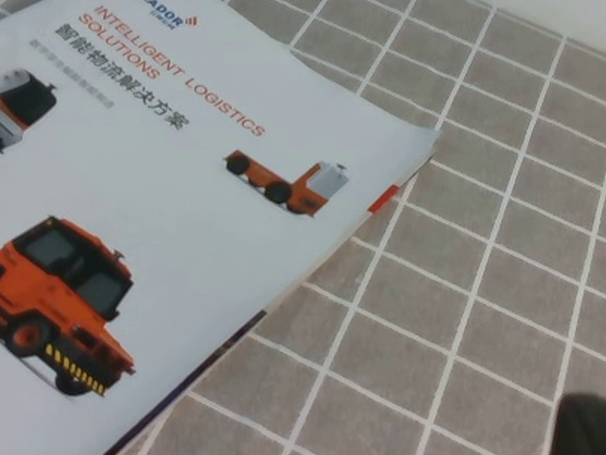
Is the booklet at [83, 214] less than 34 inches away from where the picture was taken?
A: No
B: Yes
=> B
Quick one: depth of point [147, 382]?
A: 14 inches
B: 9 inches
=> A
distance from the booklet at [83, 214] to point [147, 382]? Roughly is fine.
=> 3 inches
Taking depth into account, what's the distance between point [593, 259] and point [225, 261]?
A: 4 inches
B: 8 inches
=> B
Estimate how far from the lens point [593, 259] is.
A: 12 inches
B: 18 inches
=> B
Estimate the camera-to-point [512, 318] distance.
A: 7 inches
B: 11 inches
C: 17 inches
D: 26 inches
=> C
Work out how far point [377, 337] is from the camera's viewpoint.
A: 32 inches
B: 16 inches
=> B
